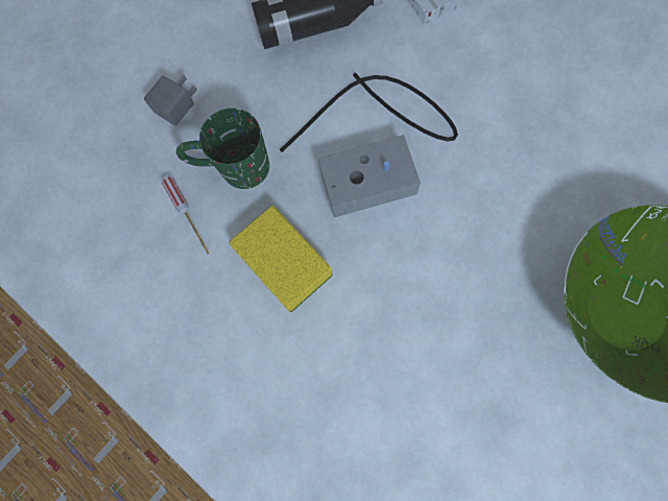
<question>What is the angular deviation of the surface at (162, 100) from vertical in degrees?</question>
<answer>89</answer>
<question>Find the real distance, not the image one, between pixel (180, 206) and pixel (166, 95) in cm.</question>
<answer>15</answer>
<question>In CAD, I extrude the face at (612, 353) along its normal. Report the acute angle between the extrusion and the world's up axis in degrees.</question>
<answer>50</answer>
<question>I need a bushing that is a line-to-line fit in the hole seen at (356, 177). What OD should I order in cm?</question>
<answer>2</answer>
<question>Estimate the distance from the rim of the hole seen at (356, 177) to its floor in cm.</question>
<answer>2</answer>
